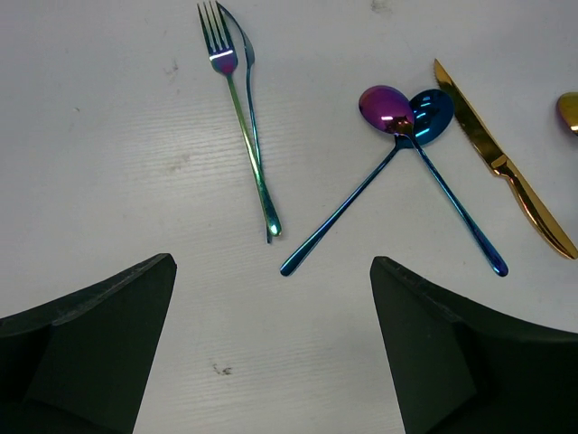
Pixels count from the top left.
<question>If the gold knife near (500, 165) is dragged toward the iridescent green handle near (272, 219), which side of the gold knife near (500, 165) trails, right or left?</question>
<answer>right</answer>
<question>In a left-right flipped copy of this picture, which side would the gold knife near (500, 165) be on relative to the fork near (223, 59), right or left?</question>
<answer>left</answer>
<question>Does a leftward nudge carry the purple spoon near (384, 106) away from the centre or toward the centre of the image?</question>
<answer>toward the centre</answer>
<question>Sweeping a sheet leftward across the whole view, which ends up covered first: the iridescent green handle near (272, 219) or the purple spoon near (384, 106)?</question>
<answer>the purple spoon</answer>
